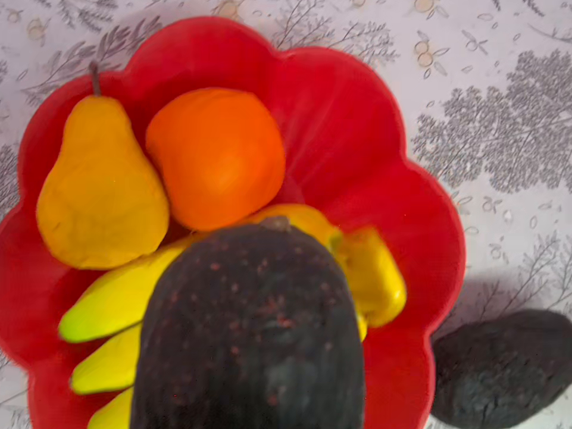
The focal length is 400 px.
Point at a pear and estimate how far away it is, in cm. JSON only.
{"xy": [100, 207], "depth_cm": 18.9}
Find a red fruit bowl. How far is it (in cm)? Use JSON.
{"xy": [350, 173], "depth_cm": 24.3}
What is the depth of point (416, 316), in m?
0.212
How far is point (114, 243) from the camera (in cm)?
19.6
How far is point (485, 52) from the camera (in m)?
0.266
